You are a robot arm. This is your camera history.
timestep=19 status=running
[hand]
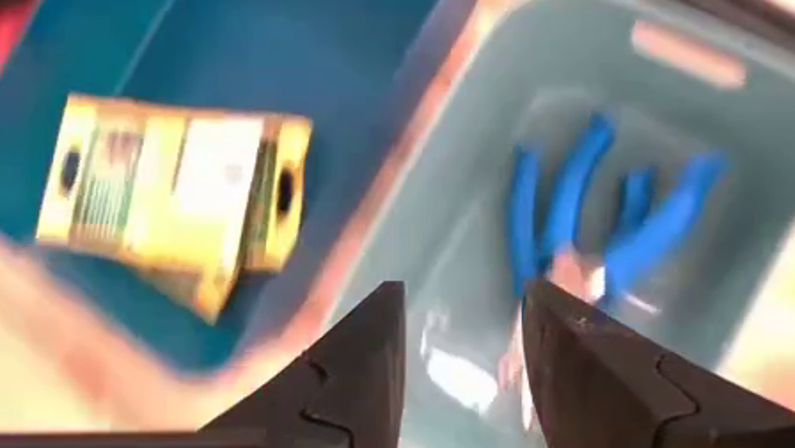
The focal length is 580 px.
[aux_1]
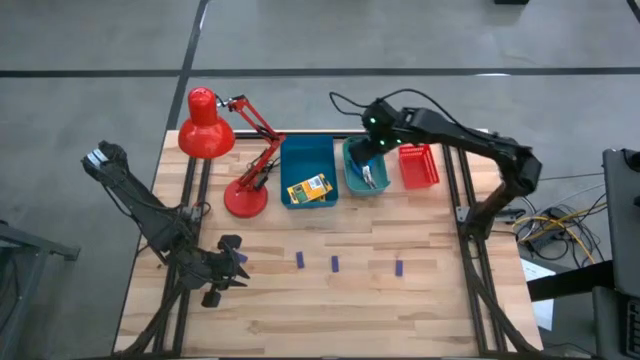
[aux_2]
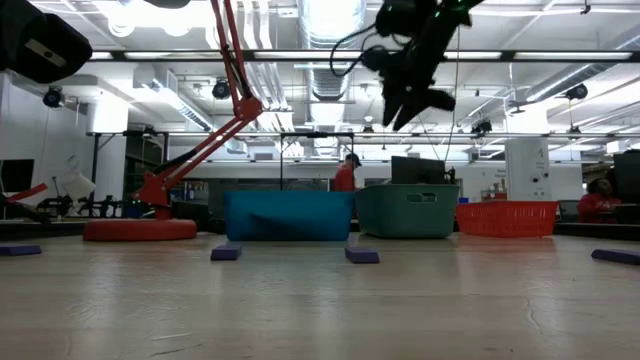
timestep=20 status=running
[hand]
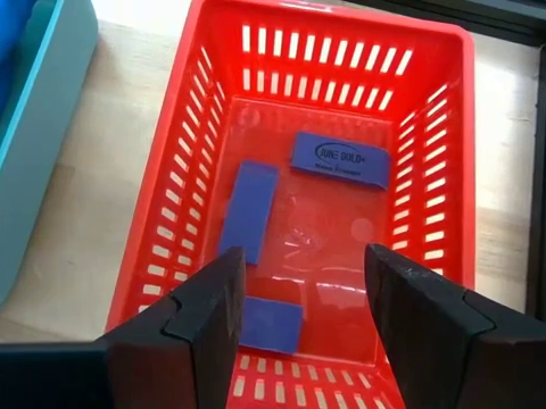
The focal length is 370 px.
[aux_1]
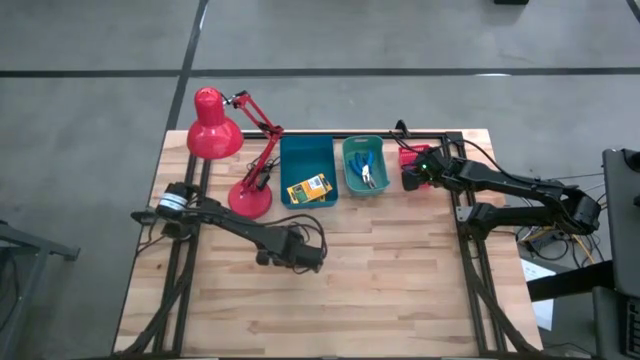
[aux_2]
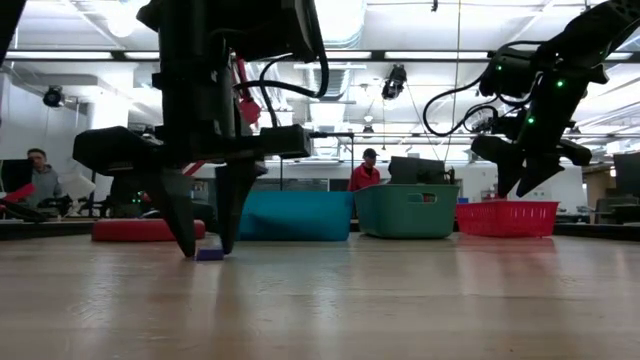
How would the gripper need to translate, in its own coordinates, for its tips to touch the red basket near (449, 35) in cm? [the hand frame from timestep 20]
right by 6.1 / up by 6.7 / forward by 7.2
